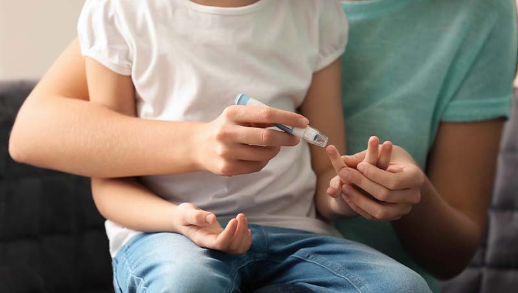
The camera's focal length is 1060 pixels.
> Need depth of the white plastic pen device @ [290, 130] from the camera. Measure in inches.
43.1
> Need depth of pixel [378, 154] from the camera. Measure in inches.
45.0
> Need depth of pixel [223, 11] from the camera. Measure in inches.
48.9
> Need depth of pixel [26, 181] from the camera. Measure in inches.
56.0
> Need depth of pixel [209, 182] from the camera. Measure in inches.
48.4
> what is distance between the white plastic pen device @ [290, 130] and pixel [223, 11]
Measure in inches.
8.5
